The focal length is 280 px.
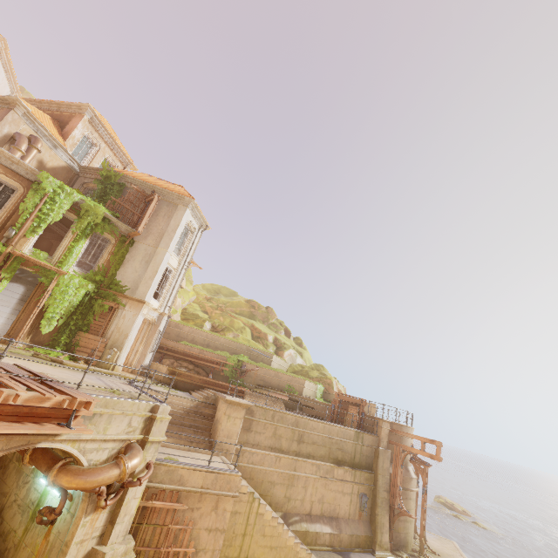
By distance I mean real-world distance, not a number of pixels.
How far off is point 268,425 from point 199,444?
3868 millimetres

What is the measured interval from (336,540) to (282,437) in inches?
241

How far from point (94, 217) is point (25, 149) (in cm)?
526

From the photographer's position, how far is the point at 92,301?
1752 centimetres

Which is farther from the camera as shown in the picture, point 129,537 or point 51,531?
point 129,537

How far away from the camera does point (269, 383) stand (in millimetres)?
23219

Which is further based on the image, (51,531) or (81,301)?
(81,301)

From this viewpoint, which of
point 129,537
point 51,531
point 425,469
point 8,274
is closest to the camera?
point 51,531

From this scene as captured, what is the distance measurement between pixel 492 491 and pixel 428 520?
67.8 m

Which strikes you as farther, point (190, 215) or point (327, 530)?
point (190, 215)

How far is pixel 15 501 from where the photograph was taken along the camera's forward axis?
369 inches

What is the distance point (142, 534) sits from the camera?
376 inches

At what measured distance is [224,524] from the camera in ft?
35.4

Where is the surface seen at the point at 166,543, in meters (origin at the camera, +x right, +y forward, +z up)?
(-3.91, 9.67, -9.17)

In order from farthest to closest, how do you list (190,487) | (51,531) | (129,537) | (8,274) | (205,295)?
(205,295) > (8,274) > (190,487) > (129,537) > (51,531)

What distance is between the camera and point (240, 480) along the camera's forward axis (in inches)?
451

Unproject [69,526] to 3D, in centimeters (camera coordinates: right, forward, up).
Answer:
(-607, 807, -715)

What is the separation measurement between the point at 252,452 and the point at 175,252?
1491cm

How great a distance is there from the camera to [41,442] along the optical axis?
7.04 meters

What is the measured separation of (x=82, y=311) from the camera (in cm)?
1702

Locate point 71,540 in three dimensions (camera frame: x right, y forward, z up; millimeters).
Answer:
(-5743, 7738, -7243)

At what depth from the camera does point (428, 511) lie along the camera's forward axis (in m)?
35.7

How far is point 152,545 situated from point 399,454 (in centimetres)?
1501
